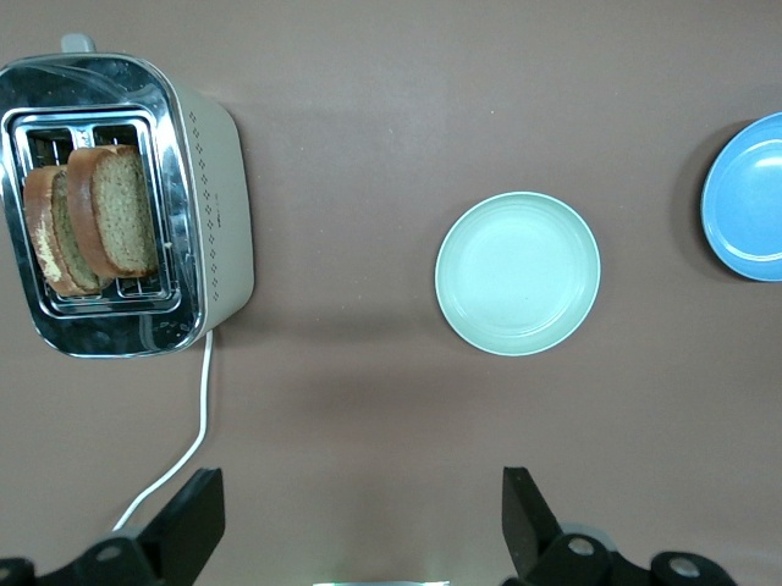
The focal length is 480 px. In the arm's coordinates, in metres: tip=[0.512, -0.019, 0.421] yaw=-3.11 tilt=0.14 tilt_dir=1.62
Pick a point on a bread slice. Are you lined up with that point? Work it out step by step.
Bread slice: at (110, 208)
Going straight down, the gripper lands at: (385, 271)
Gap right in the picture ≈ -0.207 m
Gap up in the picture ≈ 0.090 m
Picture right, in the arm's axes = (cos(yaw), sin(yaw)) = (cos(-3.11), sin(-3.11)) = (-1.000, -0.032)
Picture up, in the arm's axes = (-sin(yaw), cos(yaw)) = (0.032, -1.000)
Move = gap right * picture right + gap up * picture up = -0.207 * (-1.000, -0.032) + 0.090 * (0.032, -1.000) = (0.210, -0.083) m
Target = tip + move = (0.512, -0.019) + (0.210, -0.083) = (0.722, -0.102) m
Distance to move = sqrt(0.210^2 + (-0.083)^2) = 0.226 m
Lined up (within 0.02 m)? 0.226 >= 0.02, so no
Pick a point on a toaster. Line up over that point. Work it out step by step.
Toaster: at (75, 98)
Going straight down, the gripper lands at: (385, 271)
Gap right in the picture ≈ -0.236 m
Gap up in the picture ≈ 0.175 m
Picture right, in the arm's axes = (cos(yaw), sin(yaw)) = (cos(-3.11), sin(-3.11)) = (-1.000, -0.032)
Picture up, in the arm's axes = (-sin(yaw), cos(yaw)) = (0.032, -1.000)
Move = gap right * picture right + gap up * picture up = -0.236 * (-1.000, -0.032) + 0.175 * (0.032, -1.000) = (0.242, -0.167) m
Target = tip + move = (0.512, -0.019) + (0.242, -0.167) = (0.754, -0.186) m
Distance to move = sqrt(0.242^2 + (-0.167)^2) = 0.294 m
Lined up before the move (within 0.02 m)? 0.294 >= 0.02, so no
